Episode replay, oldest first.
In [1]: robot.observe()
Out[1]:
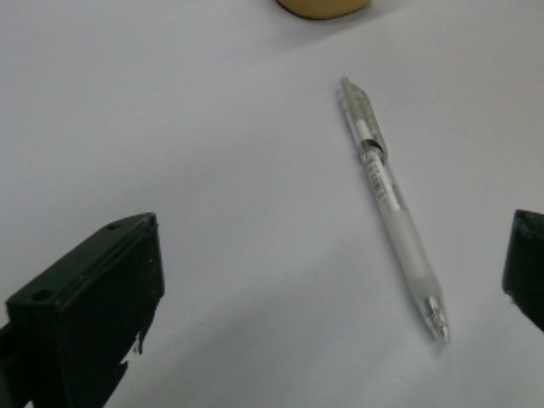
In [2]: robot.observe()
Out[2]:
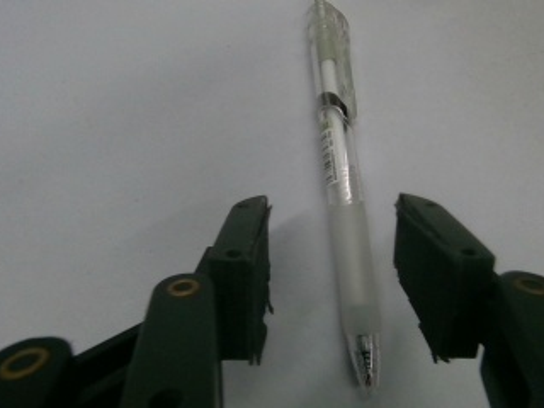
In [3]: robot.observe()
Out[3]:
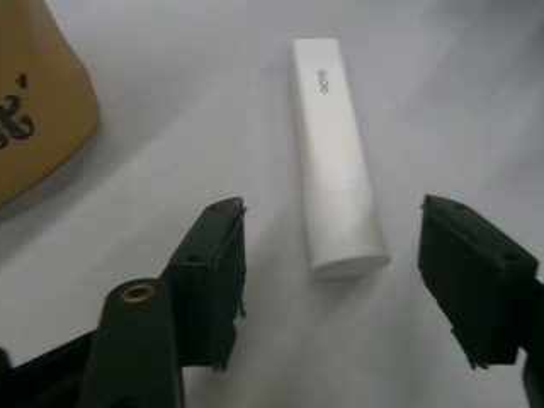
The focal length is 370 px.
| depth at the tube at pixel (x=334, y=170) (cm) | 11.7 |
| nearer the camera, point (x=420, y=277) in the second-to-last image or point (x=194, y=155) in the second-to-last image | point (x=420, y=277) in the second-to-last image |
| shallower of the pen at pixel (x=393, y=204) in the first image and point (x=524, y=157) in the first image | pen at pixel (x=393, y=204) in the first image |
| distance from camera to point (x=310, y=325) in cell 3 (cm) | 11.8 |
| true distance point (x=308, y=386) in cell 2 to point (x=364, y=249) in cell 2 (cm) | 4.5 |
